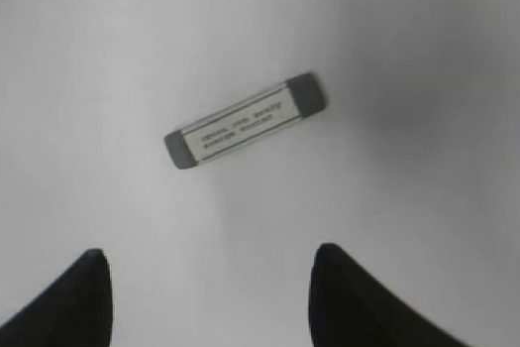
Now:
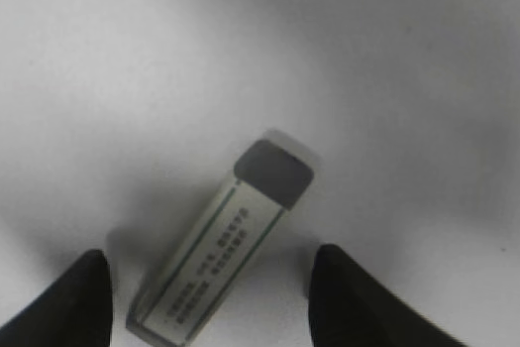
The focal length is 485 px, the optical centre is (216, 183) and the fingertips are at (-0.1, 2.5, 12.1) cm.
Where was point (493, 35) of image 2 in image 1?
[454, 82]
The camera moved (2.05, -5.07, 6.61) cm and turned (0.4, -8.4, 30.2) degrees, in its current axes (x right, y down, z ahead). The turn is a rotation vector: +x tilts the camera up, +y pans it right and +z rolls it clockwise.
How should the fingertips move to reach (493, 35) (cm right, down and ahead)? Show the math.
In image 1: (454, 82)
Lens distortion: small
Without the rotation = (454, 82) rotated by (-0.4, 8.4, -30.2) degrees = (454, -55)
Parallax in y = -55 - 35 = -90 px
Pixels from centre = -55 - 183 = -238 px
Depth = (focal length * move down - pixels from centre * move ahead) / parallax = (485 * (-5.07) - (-238) * 6.61) / (-90) = (-2458.95 - (-1573.18)) / (-90) = -885.77 / (-90) = 9.8 cm
Right of the camera = (x - centre x) * depth / focal length = (493 - 216) * 9.8 / 485 = 5.6 cm
Down from the camera = (y - centre y) * depth / focal length = (35 - 183) * 9.8 / 485 = -3.0 cm
Offset = (right, down, depth) - fingertips = (5.6, -3.0, 9.8) - (-0.1, 2.5, 12.1) = (5.7, -5.5, -2.3) cm
Between the fingers? no
